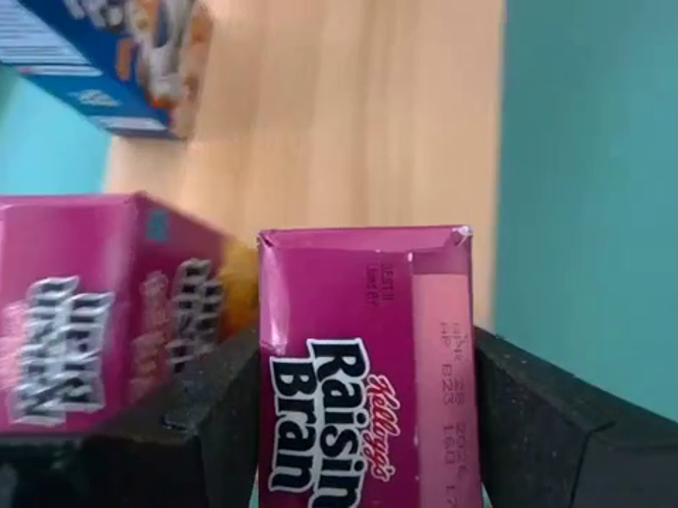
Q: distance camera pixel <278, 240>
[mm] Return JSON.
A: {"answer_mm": 89}
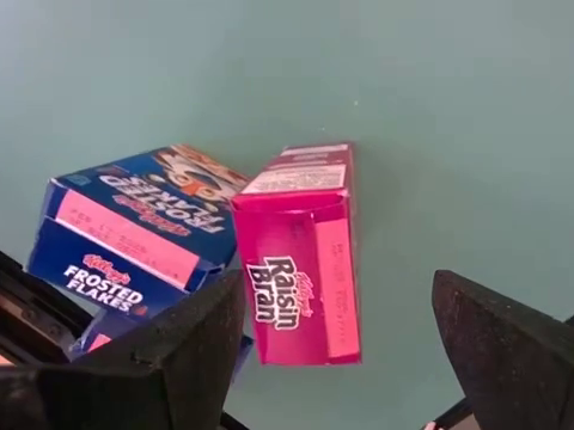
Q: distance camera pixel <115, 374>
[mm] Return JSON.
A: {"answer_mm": 48}
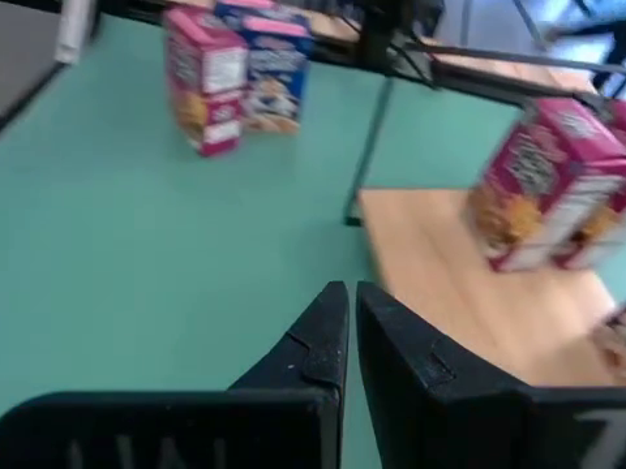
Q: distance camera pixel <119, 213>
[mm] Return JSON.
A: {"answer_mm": 378}
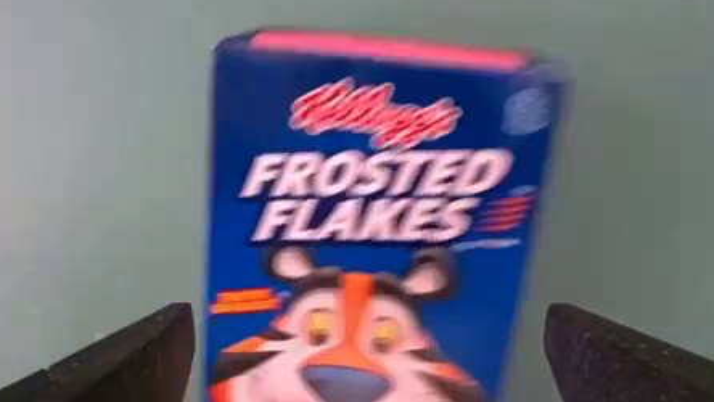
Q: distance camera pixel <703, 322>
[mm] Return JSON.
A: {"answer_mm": 157}
